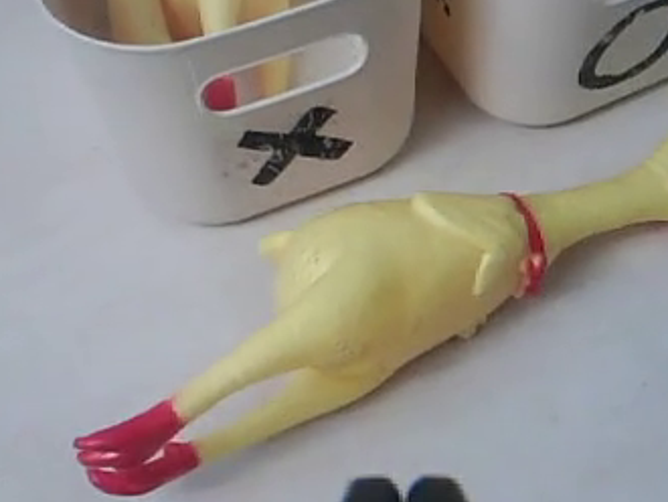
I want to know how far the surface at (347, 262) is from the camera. Maybe 42 cm.
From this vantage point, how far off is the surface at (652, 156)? Its depth is about 51 cm.
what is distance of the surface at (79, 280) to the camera Maybe 53 cm.
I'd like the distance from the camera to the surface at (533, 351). About 49 cm from the camera.
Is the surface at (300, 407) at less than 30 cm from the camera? no
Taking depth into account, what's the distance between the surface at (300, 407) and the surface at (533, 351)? Just about 12 cm.
